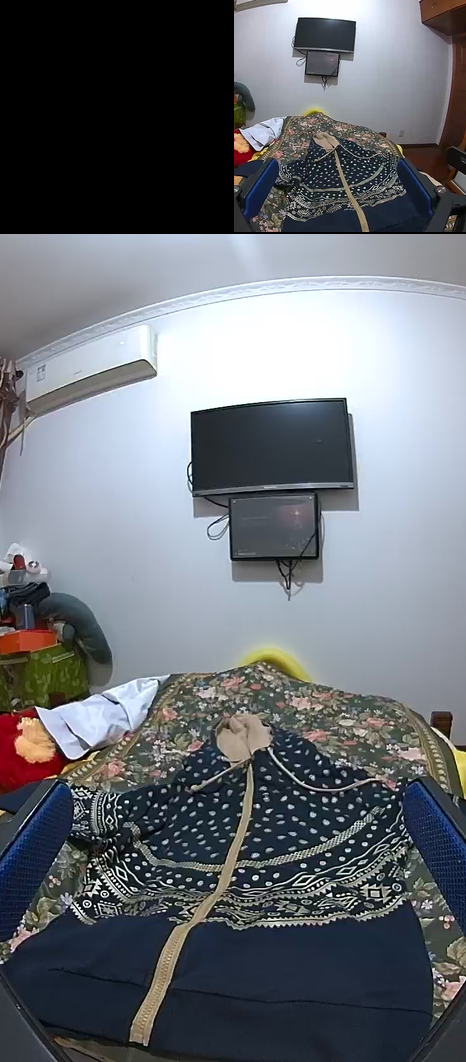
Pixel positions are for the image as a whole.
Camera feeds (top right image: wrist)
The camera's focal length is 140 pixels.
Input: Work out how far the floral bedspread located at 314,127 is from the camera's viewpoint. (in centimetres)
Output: About 98.2cm.
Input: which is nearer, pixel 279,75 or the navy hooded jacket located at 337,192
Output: The navy hooded jacket located at 337,192.
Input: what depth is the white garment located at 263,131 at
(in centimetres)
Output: About 79.5cm.
